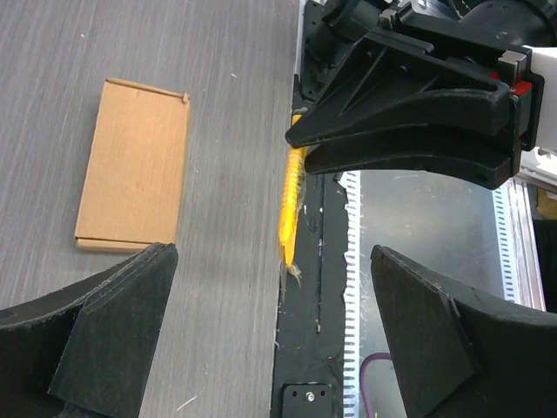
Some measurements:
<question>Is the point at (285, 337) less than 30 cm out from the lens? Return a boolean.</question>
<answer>False</answer>
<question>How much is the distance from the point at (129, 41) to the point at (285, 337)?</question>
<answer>Approx. 43.0 cm</answer>
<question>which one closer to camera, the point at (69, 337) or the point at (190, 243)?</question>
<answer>The point at (69, 337)</answer>
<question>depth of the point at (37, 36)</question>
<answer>Approx. 39.3 cm</answer>
